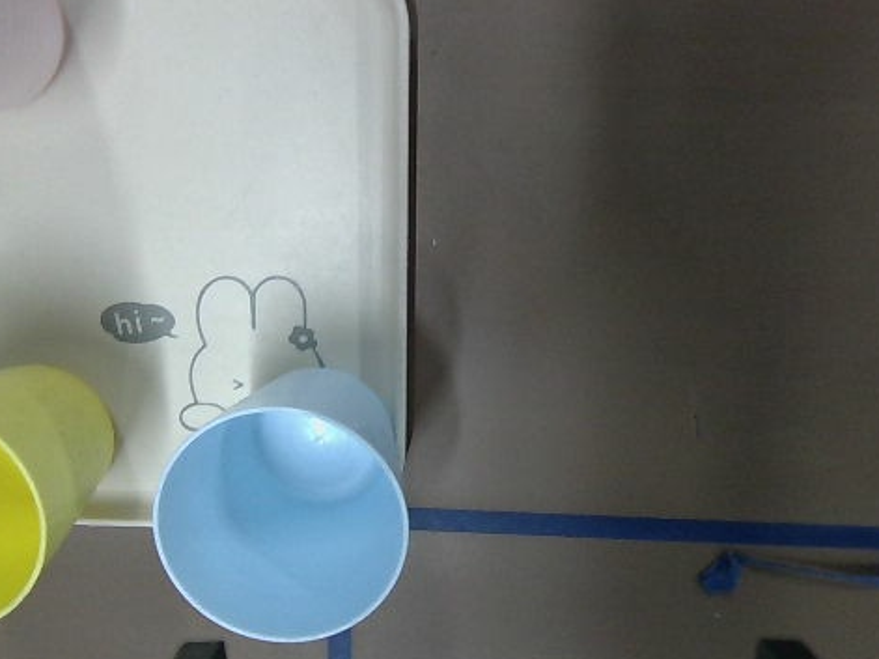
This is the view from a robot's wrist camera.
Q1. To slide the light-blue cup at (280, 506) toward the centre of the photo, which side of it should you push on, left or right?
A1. left

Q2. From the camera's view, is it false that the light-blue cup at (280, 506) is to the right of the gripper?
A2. yes

